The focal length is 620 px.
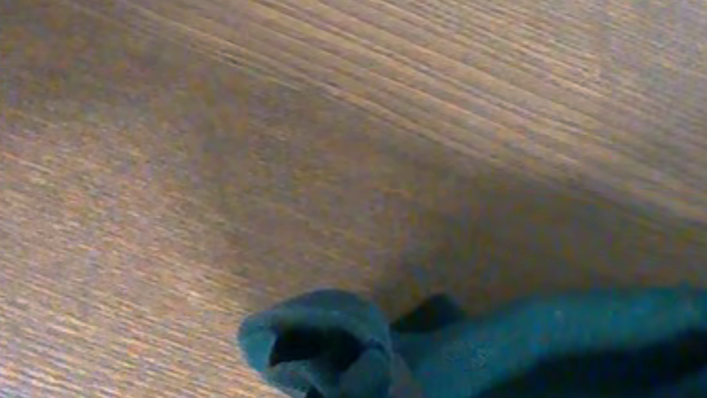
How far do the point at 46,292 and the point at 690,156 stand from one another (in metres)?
0.245

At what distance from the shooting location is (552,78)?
0.798 ft

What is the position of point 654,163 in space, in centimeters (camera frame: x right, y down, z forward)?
(12.0, -1.4, 24.0)

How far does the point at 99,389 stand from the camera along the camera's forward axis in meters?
0.203

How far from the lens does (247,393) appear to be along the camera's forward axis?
20.8 centimetres

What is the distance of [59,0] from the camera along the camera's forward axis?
229 mm

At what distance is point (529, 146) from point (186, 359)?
14.6 centimetres

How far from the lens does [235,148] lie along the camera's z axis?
0.224 meters

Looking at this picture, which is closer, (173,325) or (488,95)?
(173,325)

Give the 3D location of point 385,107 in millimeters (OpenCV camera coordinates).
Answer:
(12, -35, 234)

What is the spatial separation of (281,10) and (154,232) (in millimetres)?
97

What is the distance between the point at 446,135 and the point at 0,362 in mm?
170

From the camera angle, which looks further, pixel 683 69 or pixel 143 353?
pixel 683 69

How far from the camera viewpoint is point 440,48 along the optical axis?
24.1cm

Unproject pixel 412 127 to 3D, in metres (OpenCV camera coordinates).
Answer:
(0.023, -0.027, 0.233)

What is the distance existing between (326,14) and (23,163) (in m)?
0.123

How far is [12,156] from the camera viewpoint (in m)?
0.216

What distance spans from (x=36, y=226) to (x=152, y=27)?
3.25 inches

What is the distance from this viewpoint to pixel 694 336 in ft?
0.740

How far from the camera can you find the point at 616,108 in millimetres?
244

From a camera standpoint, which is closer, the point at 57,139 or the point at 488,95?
the point at 57,139
